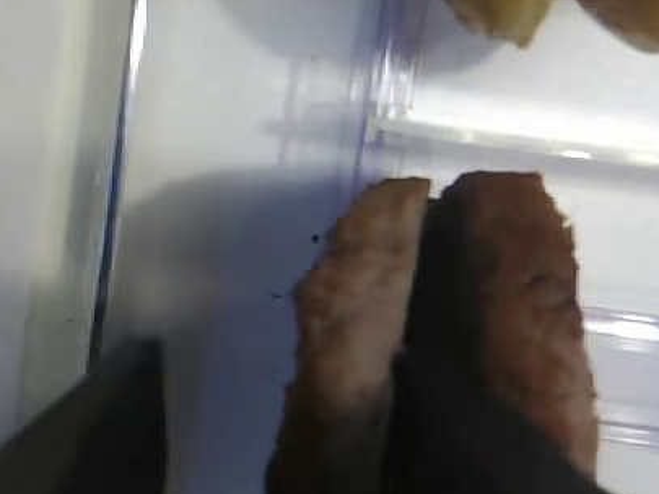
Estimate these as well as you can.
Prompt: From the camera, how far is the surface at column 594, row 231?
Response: It's 20.3 cm away.

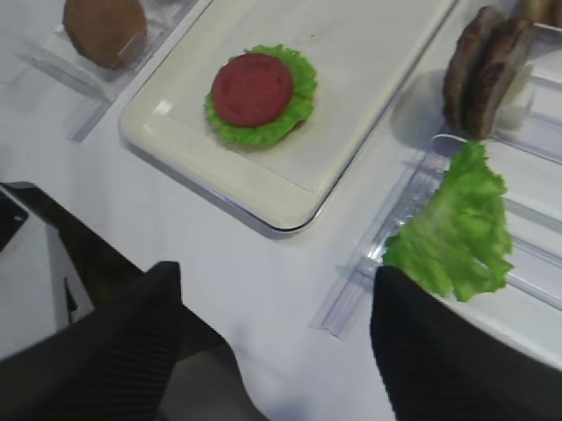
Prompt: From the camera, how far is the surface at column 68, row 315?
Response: It's 49.7 cm away.

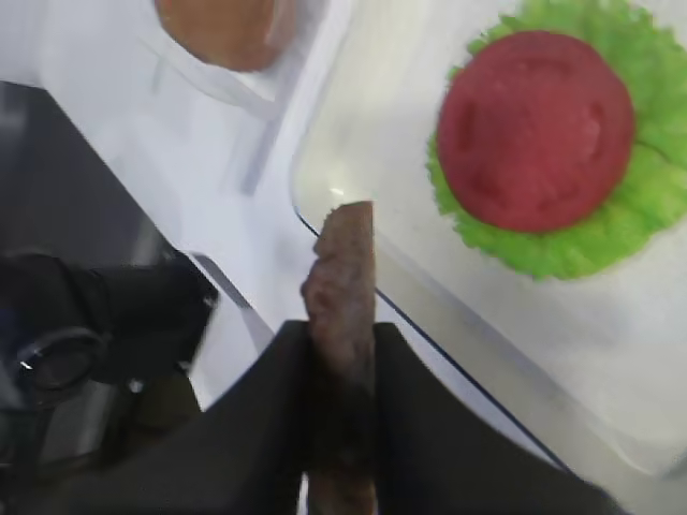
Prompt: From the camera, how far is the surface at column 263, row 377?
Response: It's 9.0 cm away.

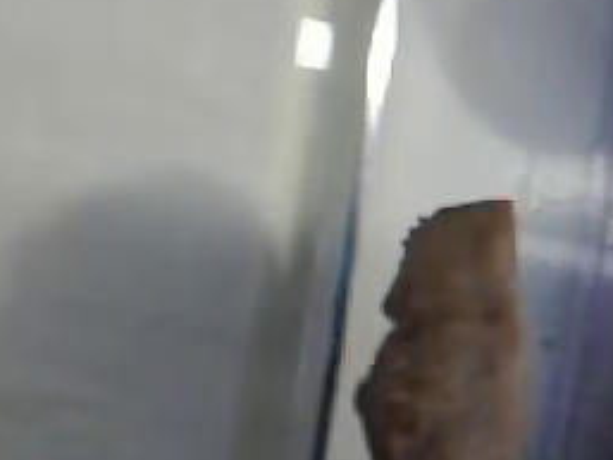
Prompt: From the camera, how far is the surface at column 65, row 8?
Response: It's 26.1 cm away.

